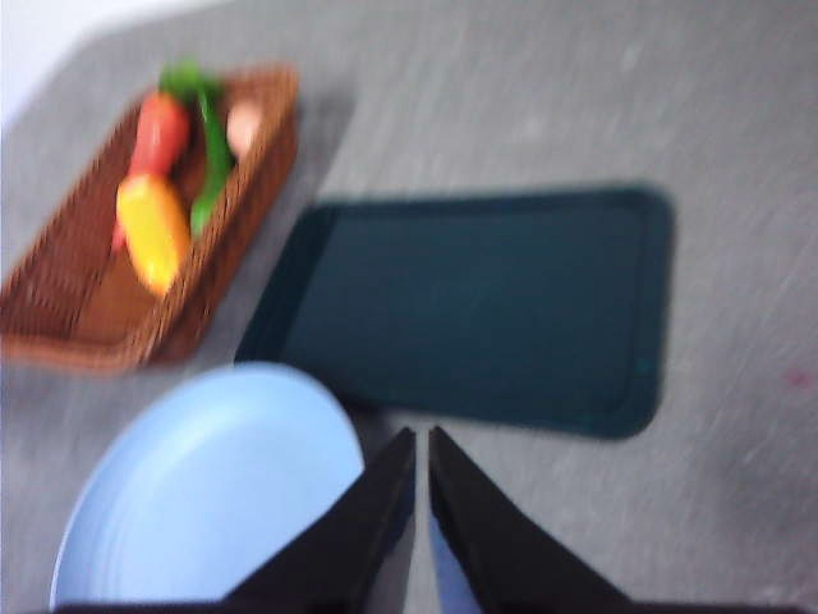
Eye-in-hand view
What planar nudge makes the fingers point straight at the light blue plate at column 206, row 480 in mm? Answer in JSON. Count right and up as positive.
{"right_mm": -132, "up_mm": -158}

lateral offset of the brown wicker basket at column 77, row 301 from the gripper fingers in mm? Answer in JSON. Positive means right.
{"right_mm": -274}

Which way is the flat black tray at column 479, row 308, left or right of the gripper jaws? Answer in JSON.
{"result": "right"}

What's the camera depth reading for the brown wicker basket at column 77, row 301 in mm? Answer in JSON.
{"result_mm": 464}

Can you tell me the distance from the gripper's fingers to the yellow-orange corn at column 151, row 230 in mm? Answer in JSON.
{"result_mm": 384}

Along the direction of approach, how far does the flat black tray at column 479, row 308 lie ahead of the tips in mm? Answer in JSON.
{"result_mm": 216}

